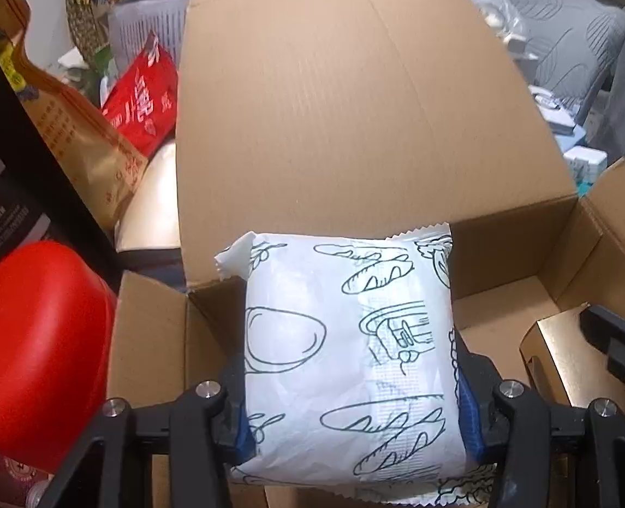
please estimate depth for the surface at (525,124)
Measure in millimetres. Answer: 164 mm.
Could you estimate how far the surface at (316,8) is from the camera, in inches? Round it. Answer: 8 in.
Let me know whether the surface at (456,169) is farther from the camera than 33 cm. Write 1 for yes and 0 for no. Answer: 0
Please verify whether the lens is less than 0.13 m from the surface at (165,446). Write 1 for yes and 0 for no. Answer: 1
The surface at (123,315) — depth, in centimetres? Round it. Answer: 12 cm.
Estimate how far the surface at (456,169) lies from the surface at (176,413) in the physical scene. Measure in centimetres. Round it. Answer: 17 cm.
